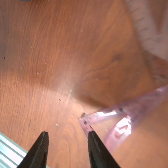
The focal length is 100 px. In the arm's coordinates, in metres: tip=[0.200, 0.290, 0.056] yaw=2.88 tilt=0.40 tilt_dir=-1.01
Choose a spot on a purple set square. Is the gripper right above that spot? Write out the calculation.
Purple set square: at (124, 116)
Going straight down, the gripper lands at: (81, 112)
Error right in the picture ≈ 0.055 m
Error up in the picture ≈ 0.003 m
Picture right, in the arm's axes = (cos(yaw), sin(yaw)) = (cos(2.88), sin(2.88)) = (-0.966, 0.259)
Picture up, in the arm's axes = (-sin(yaw), cos(yaw)) = (-0.259, -0.966)
Move = error right × picture right + error up × picture up = 0.055 × (-0.966, 0.259) + 0.003 × (-0.259, -0.966) = (-0.054, 0.011) m
New position = tip + move = (0.200, 0.290) + (-0.054, 0.011) = (0.146, 0.301) m
Distance to move = √((-0.054)² + 0.011²) = 0.055 m
Lined up (within 0.02 m)? 0.055 ≥ 0.02, so no
